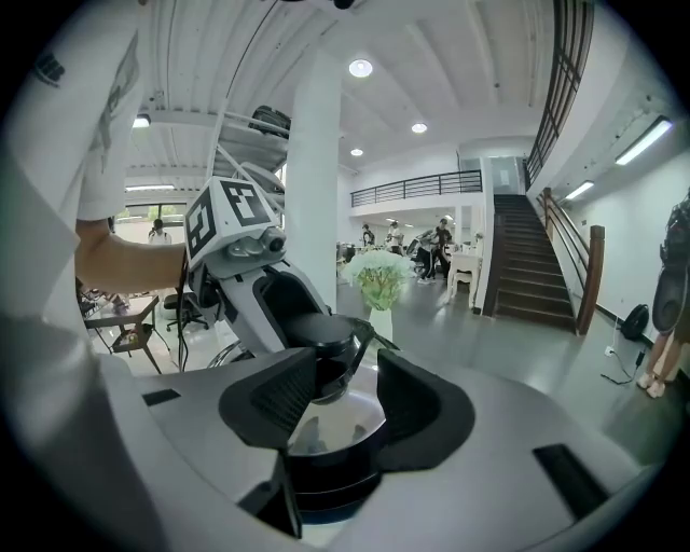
From the viewpoint of this photo, point (473, 309) is 1.86 m away.
Of point (403, 205) and point (323, 250), the lower depth value goes to point (323, 250).
The range from the camera to point (435, 302) is 2.40 m.
When point (486, 196) and point (203, 294) are compared by distance to the camera, the closer is point (203, 294).
